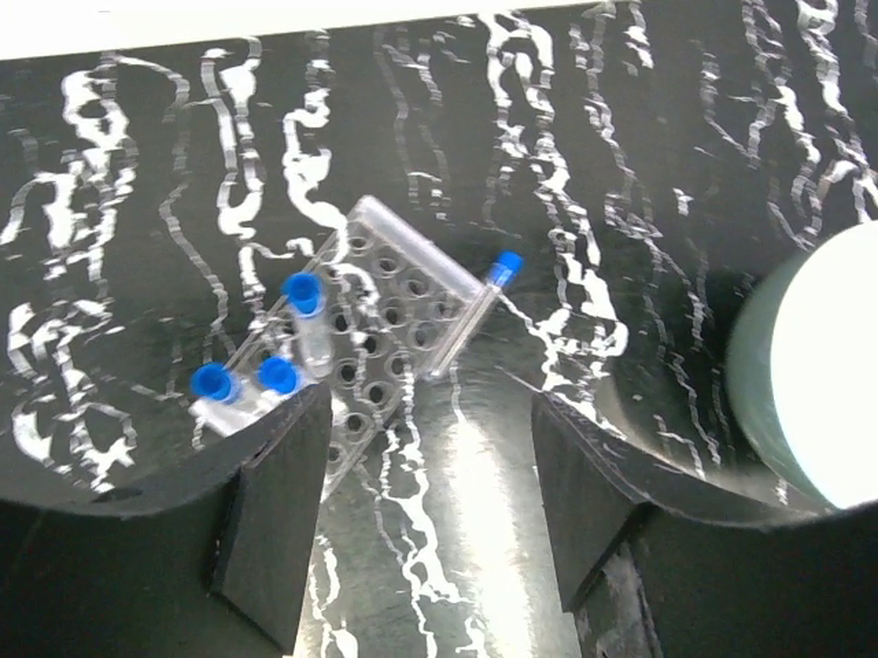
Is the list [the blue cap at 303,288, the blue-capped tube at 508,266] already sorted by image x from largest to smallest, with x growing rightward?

no

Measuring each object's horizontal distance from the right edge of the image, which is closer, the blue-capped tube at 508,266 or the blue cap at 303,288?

the blue-capped tube

